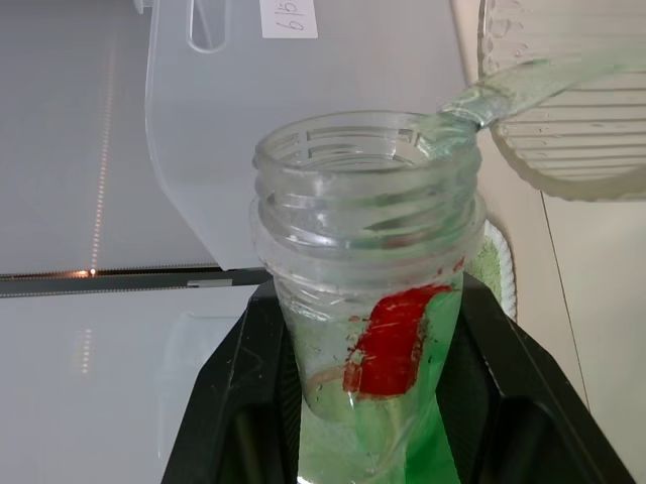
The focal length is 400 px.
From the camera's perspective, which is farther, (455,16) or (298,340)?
(455,16)

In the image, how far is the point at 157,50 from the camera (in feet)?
0.92

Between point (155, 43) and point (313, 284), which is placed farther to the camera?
point (155, 43)

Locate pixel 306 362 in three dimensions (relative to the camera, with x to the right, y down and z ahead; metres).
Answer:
(-0.003, 0.021, 0.067)

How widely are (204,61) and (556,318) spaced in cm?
28.4

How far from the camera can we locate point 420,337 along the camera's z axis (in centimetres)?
6.1

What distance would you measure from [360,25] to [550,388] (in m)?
0.30

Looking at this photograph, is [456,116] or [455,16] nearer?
[456,116]

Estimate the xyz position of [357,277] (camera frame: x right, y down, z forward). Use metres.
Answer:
(0.005, 0.006, 0.058)

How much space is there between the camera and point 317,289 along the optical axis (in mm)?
60

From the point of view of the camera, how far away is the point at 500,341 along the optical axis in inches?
2.40

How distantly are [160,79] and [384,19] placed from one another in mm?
172

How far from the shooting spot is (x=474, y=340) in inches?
2.39

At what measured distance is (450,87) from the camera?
0.956ft

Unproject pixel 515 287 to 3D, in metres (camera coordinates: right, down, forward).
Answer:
(0.125, 0.032, 0.259)

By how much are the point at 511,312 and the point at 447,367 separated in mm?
216

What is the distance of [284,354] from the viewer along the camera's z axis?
63 mm

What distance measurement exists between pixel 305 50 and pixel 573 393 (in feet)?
0.93

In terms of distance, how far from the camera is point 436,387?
0.244ft

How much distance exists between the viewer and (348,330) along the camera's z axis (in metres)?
0.06

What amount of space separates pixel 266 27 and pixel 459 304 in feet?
0.95
